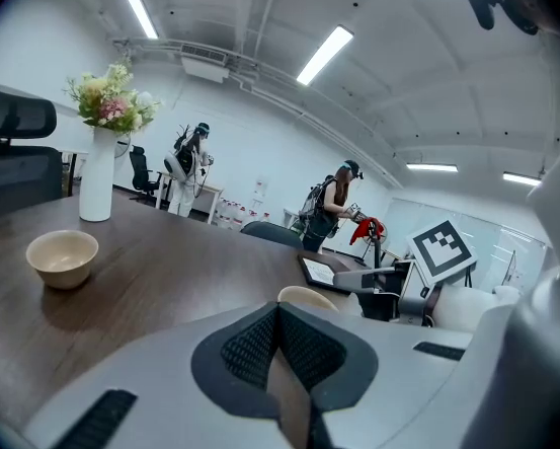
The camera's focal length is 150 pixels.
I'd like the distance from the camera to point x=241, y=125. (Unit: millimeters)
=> 2724 mm
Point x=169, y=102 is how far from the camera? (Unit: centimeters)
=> 214.8 cm
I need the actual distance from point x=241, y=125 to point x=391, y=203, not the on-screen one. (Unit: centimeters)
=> 460.4 cm
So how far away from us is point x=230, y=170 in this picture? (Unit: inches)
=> 113.1 in
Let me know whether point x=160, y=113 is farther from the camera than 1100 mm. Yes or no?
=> yes
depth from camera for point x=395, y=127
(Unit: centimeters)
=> 279.4 cm
